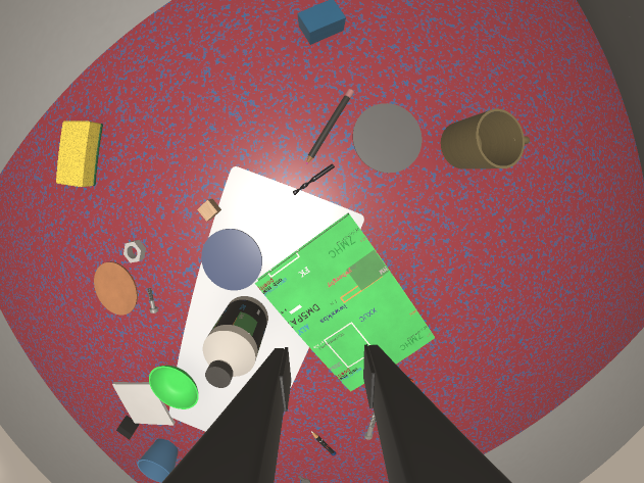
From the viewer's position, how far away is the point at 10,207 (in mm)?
422

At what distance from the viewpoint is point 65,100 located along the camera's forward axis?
0.387 metres

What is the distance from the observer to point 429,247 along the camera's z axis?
1.482 ft

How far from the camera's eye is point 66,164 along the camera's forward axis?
0.375 meters

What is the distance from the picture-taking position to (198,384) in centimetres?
49.7

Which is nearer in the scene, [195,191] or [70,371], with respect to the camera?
[195,191]

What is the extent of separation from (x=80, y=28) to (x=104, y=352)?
1890mm

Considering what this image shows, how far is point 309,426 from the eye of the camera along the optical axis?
52.1 centimetres

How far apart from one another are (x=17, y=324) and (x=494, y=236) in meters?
1.040

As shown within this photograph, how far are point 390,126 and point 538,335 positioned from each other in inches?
19.23

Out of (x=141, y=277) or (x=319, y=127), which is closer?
(x=319, y=127)

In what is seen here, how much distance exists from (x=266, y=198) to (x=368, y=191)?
14.5cm

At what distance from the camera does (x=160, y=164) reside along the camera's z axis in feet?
1.375

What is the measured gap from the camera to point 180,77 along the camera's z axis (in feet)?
1.285

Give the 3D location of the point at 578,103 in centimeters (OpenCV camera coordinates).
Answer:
(47.8, -25.7, 40.1)

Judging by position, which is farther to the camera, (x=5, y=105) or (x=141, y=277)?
(x=5, y=105)

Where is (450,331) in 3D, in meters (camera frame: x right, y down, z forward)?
(0.218, 0.153, 0.483)
